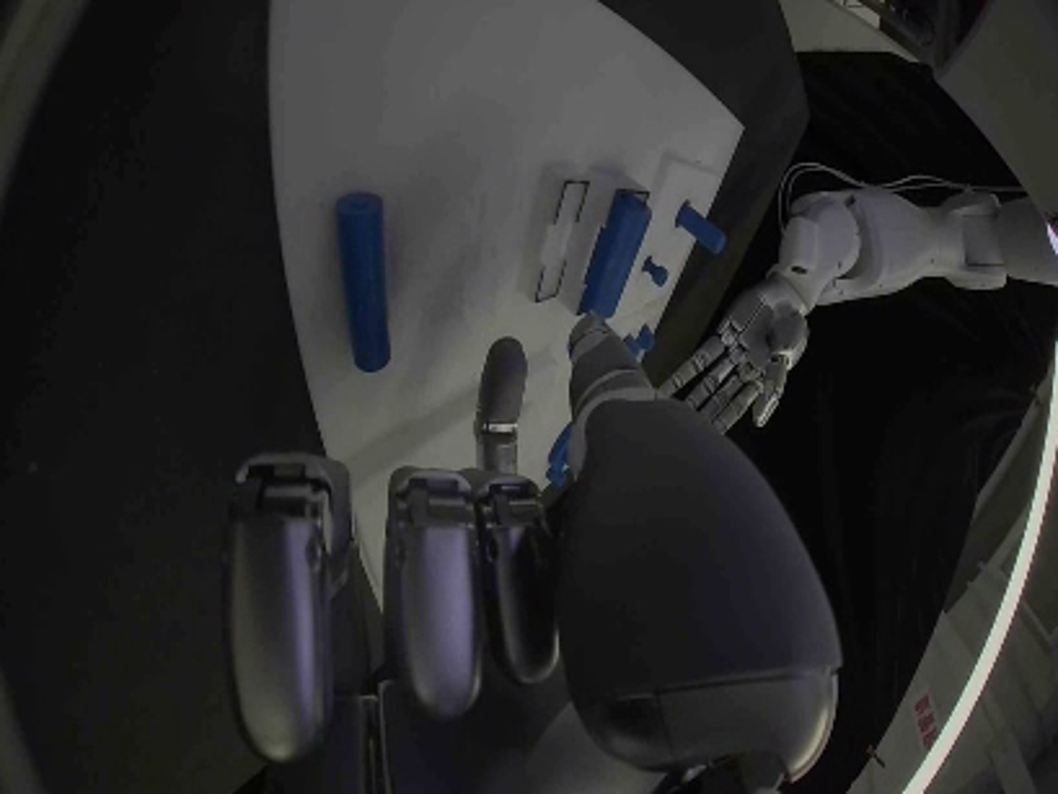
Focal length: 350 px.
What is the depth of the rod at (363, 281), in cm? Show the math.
True size ≈ 5.0 cm
Opposite edges: (357, 192), (369, 370)
Size in pixels = √((369 − 357)² + (370 − 192)²) = 178 px
Distance from the camera = focal length × true size / size in pixels = 350 × 5.0 / 178 = 9.8 cm
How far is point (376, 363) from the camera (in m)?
0.115
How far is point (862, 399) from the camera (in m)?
0.699
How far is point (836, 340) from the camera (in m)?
0.735
